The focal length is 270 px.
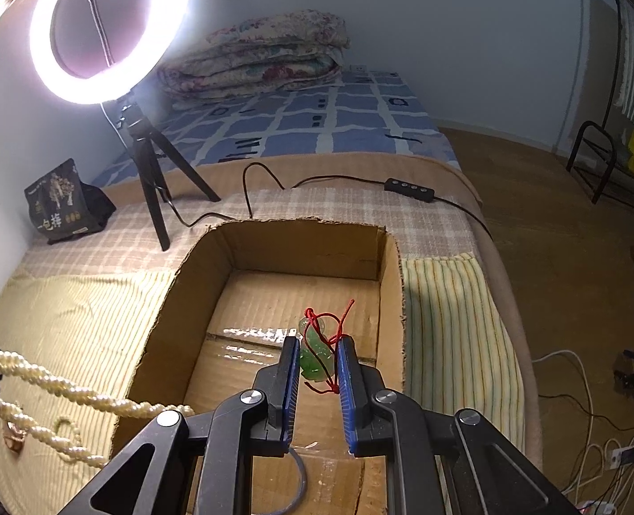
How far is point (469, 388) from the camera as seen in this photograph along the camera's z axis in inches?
6.89

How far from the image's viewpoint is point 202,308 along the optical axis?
23.1 cm

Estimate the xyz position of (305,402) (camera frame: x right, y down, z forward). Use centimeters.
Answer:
(-0.8, 10.8, 18.5)

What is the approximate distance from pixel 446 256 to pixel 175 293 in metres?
0.27

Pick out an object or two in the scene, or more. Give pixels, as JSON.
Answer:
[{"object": "black bag", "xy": [64, 201]}]

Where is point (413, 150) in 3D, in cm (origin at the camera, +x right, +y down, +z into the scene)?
(18.2, -20.4, 47.1)

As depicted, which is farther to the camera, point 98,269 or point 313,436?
point 98,269

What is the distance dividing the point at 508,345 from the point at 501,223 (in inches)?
31.15

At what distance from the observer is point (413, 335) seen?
21.3cm

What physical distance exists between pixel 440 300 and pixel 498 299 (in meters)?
0.08

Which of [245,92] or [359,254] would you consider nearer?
[359,254]

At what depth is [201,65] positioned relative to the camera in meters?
0.78

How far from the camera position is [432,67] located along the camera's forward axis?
1088 millimetres

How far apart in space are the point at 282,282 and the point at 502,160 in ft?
4.47

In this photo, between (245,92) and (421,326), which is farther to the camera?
(245,92)

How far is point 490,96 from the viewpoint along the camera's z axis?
111.1 cm

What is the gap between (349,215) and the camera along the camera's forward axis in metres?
0.33

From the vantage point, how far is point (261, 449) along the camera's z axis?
62 millimetres
